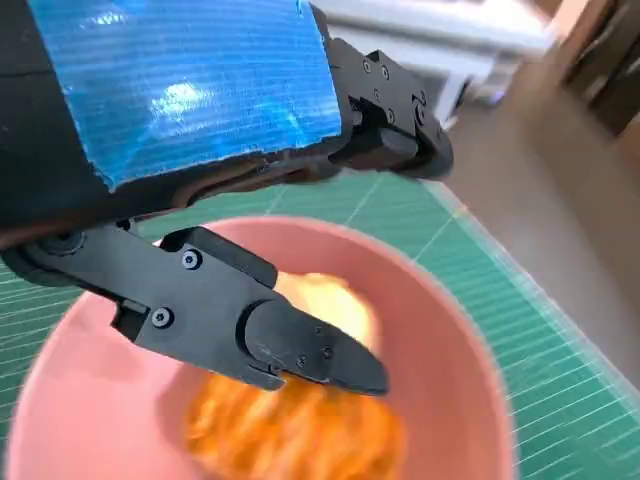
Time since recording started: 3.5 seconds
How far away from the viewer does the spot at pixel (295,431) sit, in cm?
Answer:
17.9
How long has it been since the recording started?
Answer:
It has been 3.5 seconds since the recording started.
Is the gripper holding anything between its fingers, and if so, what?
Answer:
Nothing, it looks empty
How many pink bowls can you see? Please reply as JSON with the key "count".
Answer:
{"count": 1}
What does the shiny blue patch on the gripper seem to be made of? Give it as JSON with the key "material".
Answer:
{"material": "adhesive tape"}
